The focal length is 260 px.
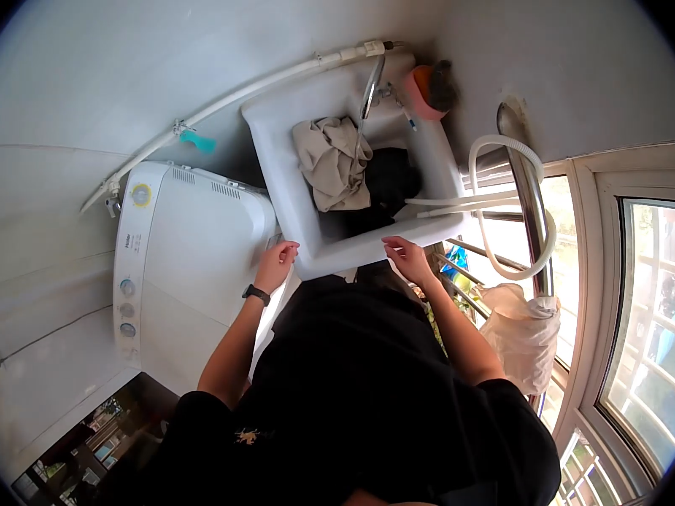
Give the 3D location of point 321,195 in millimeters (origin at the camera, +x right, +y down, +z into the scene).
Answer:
(-53, -196, 872)

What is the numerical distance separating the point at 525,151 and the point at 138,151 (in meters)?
0.930

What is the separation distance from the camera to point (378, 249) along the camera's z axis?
73.5cm

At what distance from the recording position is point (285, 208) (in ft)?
2.374

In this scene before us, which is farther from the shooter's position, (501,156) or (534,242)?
(501,156)

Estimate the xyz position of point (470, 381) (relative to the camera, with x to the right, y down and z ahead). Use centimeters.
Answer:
(24.1, 23.0, 38.2)

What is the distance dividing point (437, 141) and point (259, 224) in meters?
0.523

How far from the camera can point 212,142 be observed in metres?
0.679

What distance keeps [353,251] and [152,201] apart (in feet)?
2.041

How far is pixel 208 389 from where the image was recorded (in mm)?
381

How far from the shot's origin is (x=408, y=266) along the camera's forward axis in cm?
55.4

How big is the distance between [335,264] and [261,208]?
0.841ft

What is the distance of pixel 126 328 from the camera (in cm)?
67.3

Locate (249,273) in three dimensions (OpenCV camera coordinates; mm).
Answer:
(-227, 52, 642)

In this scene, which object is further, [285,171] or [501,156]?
[285,171]

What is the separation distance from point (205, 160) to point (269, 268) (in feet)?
1.855

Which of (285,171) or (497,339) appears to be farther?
(285,171)

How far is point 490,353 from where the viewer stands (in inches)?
15.38

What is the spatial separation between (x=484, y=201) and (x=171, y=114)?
852mm

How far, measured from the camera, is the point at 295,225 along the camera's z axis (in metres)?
0.735

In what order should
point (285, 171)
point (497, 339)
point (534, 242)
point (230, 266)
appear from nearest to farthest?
point (534, 242) → point (497, 339) → point (230, 266) → point (285, 171)

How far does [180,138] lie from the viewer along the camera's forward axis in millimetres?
539

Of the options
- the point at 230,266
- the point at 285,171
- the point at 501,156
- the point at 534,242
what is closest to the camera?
the point at 534,242
